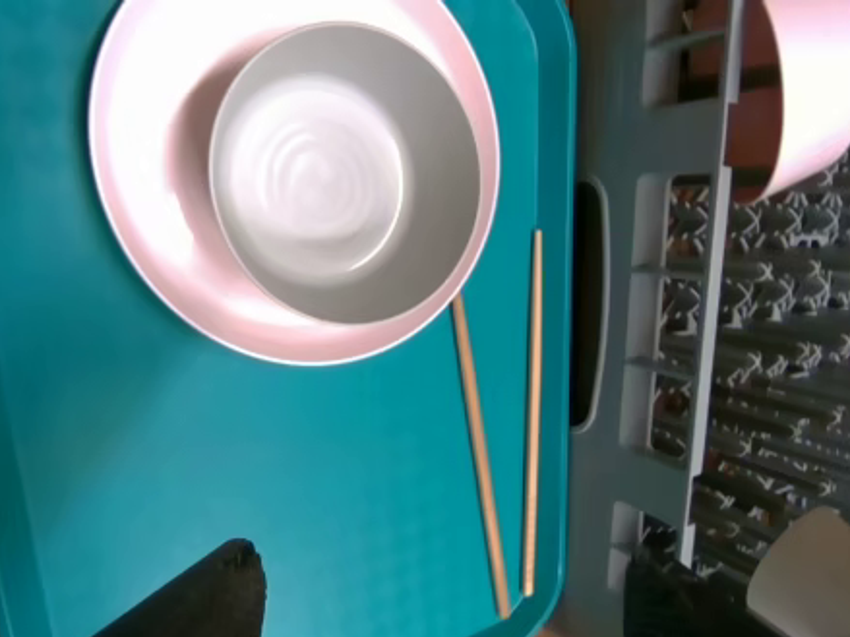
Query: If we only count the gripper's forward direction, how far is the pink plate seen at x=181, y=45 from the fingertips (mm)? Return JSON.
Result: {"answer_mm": 211}
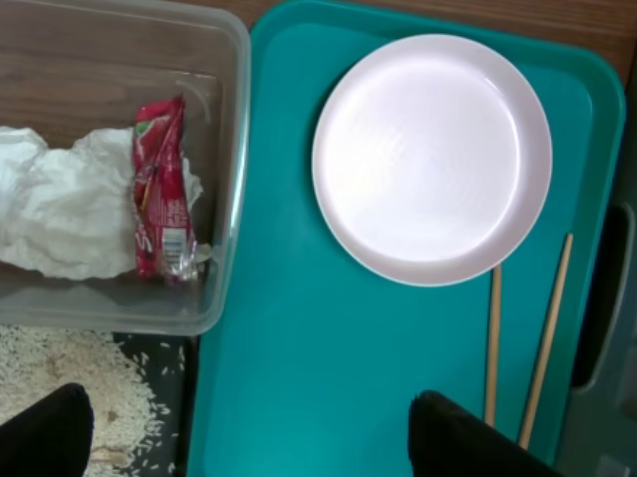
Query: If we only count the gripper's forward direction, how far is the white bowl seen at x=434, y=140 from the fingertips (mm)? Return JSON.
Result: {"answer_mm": 297}
